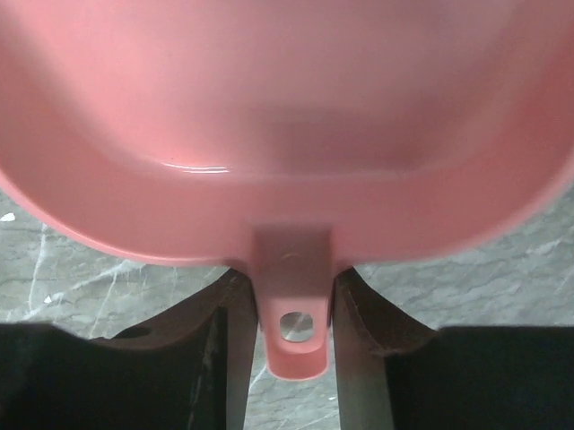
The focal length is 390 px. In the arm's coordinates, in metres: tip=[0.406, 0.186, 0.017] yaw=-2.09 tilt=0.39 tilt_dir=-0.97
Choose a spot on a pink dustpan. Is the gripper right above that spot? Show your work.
Pink dustpan: at (290, 141)
Going straight down, the gripper lands at: (294, 261)
Gap right in the picture ≈ -0.001 m
Gap up in the picture ≈ 0.050 m
Picture right, in the arm's axes = (cos(yaw), sin(yaw)) = (cos(-2.09), sin(-2.09)) = (-0.496, -0.868)
Picture up, in the arm's axes = (-sin(yaw), cos(yaw)) = (0.868, -0.496)
Move = gap right × picture right + gap up × picture up = -0.001 × (-0.496, -0.868) + 0.050 × (0.868, -0.496) = (0.044, -0.024) m
Goal = tip + move = (0.406, 0.186) + (0.044, -0.024) = (0.450, 0.162) m
Length of the move = √(0.044² + (-0.024)²) = 0.050 m
Lined up (within 0.02 m)? 0.050 ≥ 0.02, so no
